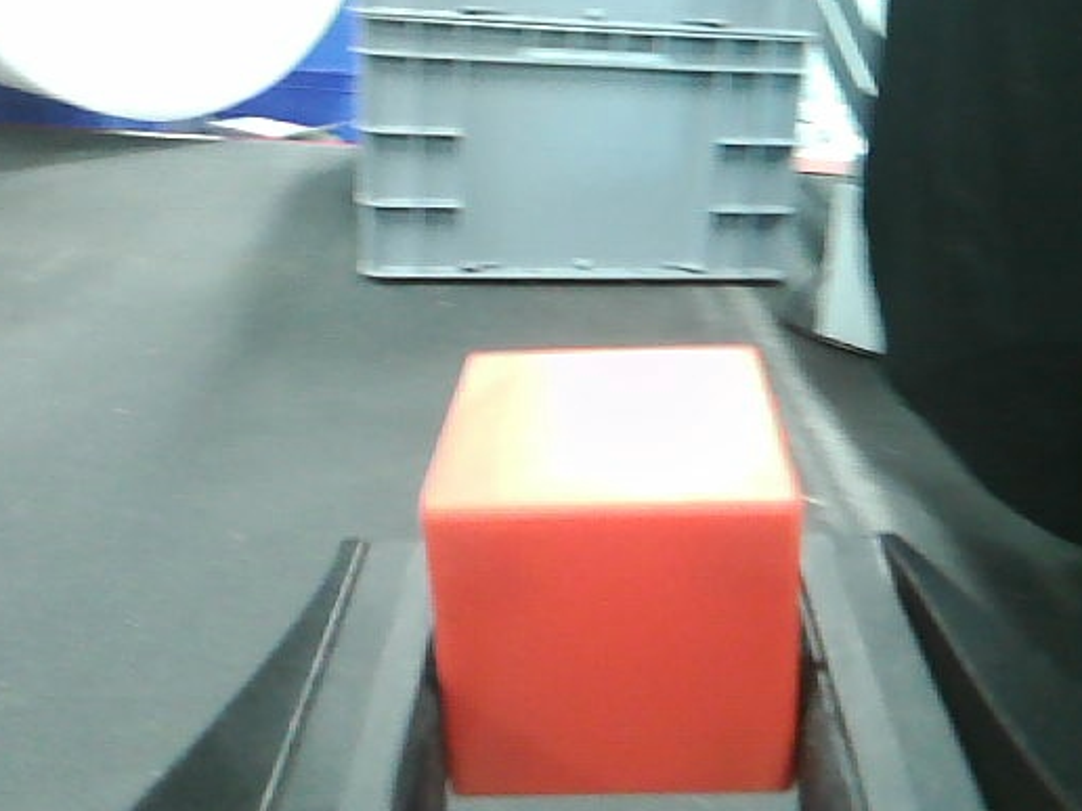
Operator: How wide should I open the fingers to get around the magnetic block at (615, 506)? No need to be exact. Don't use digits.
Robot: three centimetres
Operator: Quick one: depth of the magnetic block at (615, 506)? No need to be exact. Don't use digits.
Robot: nine centimetres
